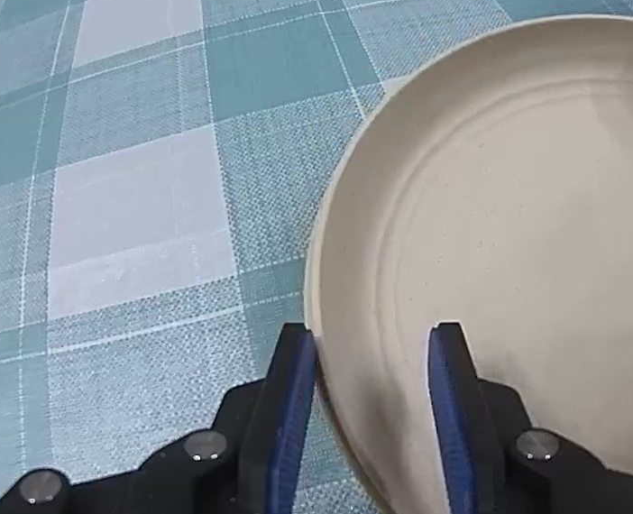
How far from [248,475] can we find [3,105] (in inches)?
10.63

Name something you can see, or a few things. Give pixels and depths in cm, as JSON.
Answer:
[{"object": "round table", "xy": [160, 67], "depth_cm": 25.7}, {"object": "cream plate", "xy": [629, 265], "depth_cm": 15.0}]

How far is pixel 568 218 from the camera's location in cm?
16.0

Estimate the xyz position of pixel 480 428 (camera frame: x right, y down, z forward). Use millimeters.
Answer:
(26, 28, 84)

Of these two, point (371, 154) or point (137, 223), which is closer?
point (371, 154)

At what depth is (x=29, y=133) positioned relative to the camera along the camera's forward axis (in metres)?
0.246

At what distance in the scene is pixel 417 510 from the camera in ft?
0.377

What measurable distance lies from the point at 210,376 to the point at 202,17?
19.6 cm

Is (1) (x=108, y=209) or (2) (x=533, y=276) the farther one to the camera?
(1) (x=108, y=209)

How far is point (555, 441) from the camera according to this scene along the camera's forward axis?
0.077 meters

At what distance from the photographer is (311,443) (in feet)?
0.523

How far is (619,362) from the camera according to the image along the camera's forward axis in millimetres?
137

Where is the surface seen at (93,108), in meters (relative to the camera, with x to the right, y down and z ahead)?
(-0.110, -0.069, 0.248)

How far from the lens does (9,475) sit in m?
0.160

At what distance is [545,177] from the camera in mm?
167

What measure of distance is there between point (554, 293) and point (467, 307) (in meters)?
0.026

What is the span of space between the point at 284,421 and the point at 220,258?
0.113m

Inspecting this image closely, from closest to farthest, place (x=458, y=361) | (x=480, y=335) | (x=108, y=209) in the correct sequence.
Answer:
1. (x=458, y=361)
2. (x=480, y=335)
3. (x=108, y=209)
